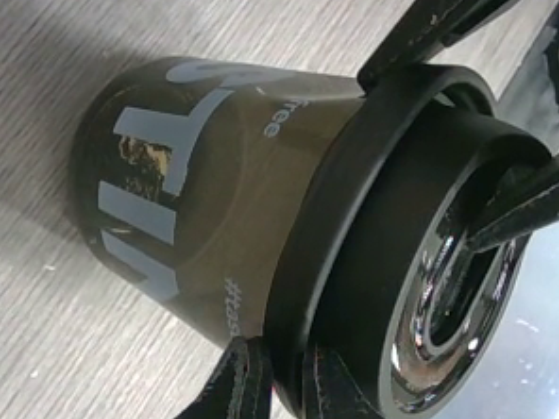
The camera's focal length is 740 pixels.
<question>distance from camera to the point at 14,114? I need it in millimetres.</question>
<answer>Around 188 mm.</answer>
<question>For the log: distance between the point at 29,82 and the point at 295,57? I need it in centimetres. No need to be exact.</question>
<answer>Roughly 11 cm.</answer>
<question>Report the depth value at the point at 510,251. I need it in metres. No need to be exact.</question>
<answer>Close to 0.18 m.</answer>
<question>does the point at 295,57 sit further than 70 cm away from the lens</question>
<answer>no</answer>
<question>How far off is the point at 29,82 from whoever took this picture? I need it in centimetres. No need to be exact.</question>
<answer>I'd say 19 cm.</answer>
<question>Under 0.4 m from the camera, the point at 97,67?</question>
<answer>yes</answer>
